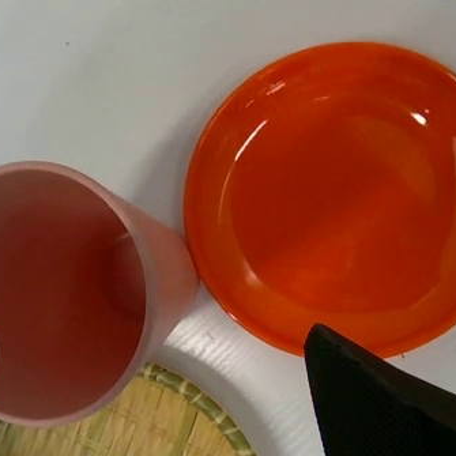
If this photo were cropped to just its right half, would most of the pink cup survive the crop?
Answer:
no
Which way should a virtual pan shift the view, right or left, so that the pink cup drifts toward the edge?
Answer:
right
